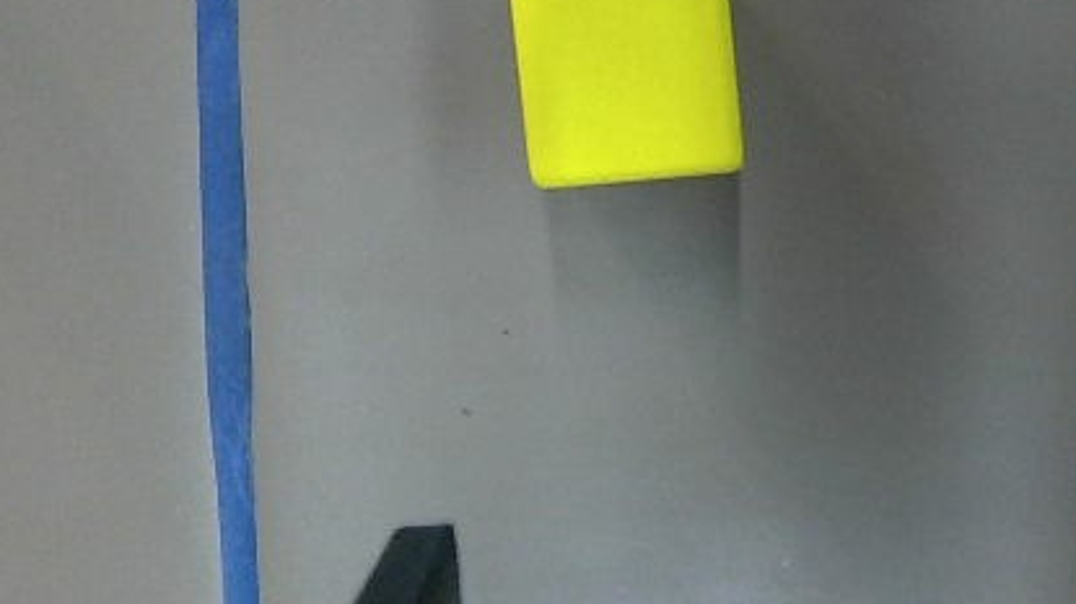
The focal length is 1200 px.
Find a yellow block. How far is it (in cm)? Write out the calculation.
Location: (623, 66)
Opposite edges: (516, 79), (736, 58)
Apparent size = √((736 − 516)² + (79 − 58)²) = 221 px
Physical size ≈ 4.9 cm
Depth = focal length × physical size ÷ apparent size = 1200 × 4.9 ÷ 221 = 26.6 cm
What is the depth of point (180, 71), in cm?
31.7
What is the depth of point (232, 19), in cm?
31.6
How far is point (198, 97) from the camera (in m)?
0.32
